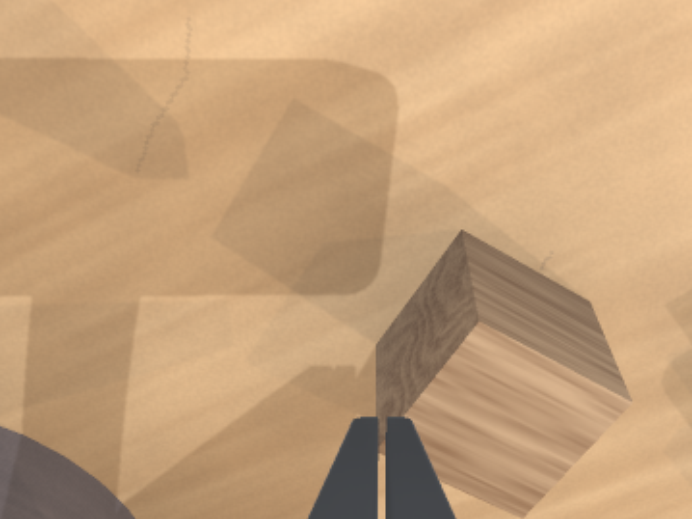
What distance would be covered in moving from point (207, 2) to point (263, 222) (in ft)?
0.12

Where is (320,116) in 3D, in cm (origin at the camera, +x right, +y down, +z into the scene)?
(-0.4, -2.2, 12.3)

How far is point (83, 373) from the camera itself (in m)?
0.15

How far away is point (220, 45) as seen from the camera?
0.389 ft

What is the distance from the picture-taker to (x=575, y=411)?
116mm

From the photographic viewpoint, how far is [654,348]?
5.60 inches

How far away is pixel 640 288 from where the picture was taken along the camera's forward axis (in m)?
0.14

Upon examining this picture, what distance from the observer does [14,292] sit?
0.463 ft

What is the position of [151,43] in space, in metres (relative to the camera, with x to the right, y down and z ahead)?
(-0.028, -0.031, 0.119)

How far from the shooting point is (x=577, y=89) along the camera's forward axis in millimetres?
120

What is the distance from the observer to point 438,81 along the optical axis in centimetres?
12.0
